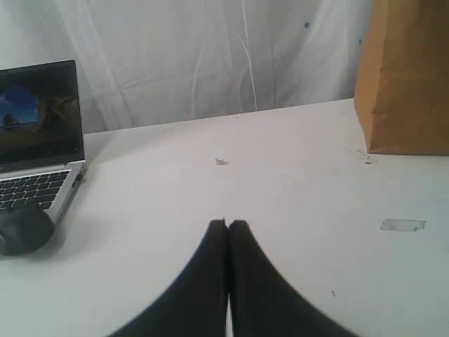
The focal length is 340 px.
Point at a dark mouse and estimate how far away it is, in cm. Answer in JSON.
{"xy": [21, 227], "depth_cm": 44.0}
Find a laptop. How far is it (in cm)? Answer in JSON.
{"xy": [38, 134], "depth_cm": 63.4}
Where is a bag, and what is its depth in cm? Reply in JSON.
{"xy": [410, 78], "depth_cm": 47.3}
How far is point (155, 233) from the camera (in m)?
0.462
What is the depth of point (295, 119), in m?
0.701
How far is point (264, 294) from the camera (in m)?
0.074
